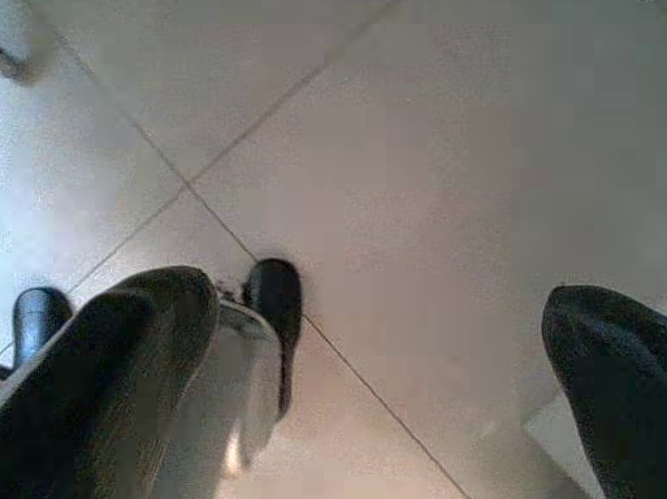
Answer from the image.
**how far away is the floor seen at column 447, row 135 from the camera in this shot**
about 601 mm

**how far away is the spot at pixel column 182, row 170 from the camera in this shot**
about 611 mm

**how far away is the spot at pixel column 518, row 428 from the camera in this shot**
about 627 mm

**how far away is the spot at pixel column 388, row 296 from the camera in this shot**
about 616 mm

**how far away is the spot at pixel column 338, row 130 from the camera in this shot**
about 605 mm

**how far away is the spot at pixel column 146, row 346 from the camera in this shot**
about 71 mm

